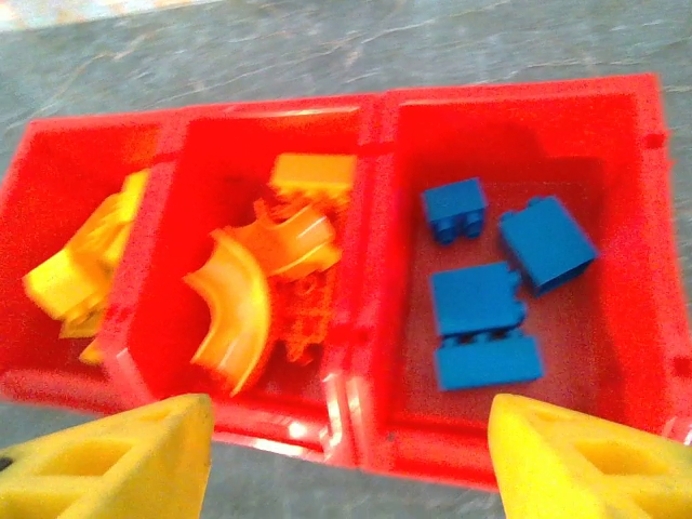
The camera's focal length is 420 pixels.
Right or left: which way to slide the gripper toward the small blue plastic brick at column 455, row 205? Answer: Should be right.
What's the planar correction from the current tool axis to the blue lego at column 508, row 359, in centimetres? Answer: Move 7.3 centimetres to the right and 5.7 centimetres down.
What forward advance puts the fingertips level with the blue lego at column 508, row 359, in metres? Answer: The blue lego at column 508, row 359: 0.087 metres.
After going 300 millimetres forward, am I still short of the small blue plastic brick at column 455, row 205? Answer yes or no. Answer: No.
